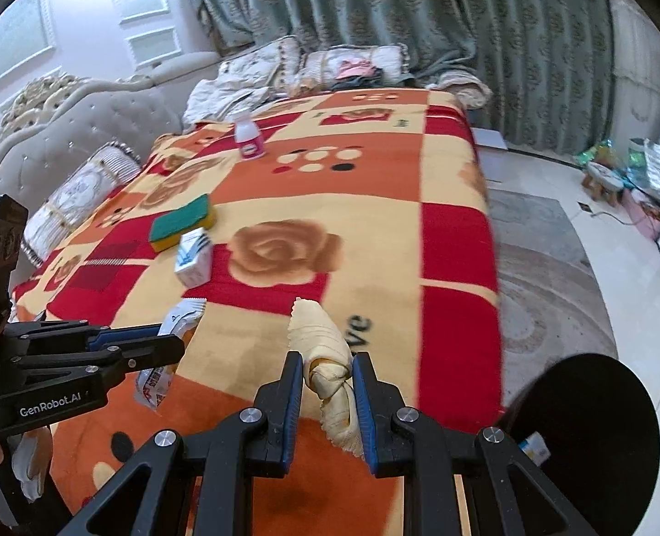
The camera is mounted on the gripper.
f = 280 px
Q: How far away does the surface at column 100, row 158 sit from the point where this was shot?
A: 0.861m
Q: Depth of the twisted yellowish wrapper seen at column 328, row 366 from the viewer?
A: 0.116m
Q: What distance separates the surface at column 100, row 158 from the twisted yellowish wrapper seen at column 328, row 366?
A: 1.351m
